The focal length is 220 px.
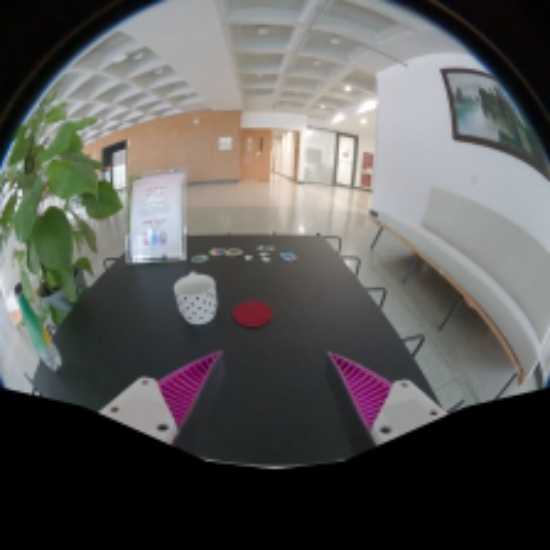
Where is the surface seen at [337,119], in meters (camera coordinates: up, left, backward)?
(5.168, -2.071, -5.516)

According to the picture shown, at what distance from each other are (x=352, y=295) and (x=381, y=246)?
1.887 m

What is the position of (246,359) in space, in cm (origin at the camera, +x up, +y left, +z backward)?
(-15.5, 5.2, -36.7)

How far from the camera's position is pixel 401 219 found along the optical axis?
1.591m

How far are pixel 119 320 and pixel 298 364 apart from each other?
426mm

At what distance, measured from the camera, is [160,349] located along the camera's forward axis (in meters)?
0.360

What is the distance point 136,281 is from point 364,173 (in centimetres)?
854.8

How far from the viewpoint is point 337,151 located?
6802mm

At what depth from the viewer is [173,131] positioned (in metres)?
5.551

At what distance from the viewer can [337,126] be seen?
6.100m

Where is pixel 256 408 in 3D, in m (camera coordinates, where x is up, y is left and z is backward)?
(-0.204, 0.029, -0.280)

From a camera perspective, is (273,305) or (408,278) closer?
(273,305)

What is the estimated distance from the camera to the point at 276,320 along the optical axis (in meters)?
0.473

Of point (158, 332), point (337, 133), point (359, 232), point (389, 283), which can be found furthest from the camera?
point (337, 133)

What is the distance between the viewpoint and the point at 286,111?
6023mm

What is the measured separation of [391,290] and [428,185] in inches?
62.50

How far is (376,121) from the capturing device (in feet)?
8.781

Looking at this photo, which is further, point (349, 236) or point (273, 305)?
point (349, 236)

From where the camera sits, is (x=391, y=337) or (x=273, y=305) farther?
(x=273, y=305)

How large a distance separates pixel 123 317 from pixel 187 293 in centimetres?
18.6

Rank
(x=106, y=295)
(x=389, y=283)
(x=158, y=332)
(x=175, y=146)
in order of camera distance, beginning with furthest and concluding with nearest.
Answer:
1. (x=175, y=146)
2. (x=389, y=283)
3. (x=106, y=295)
4. (x=158, y=332)

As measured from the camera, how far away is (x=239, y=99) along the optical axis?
451.0cm

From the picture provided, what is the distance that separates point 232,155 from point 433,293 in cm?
714.9
